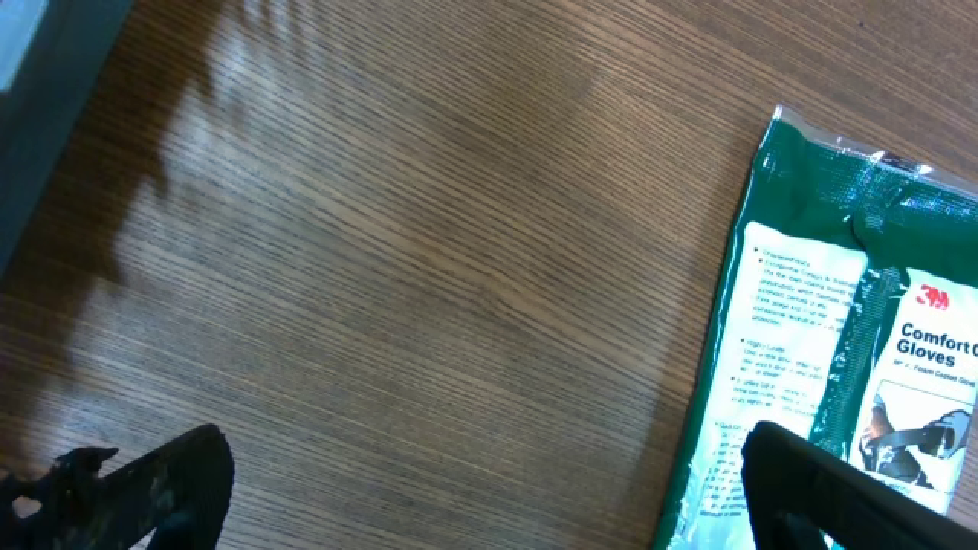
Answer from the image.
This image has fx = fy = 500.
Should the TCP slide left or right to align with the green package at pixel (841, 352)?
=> right
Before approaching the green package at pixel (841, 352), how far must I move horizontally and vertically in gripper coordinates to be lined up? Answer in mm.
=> right: 147 millimeters, down: 46 millimeters
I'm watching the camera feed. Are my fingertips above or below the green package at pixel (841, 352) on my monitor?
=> below
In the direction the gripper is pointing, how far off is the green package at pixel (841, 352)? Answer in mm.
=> 100 millimeters
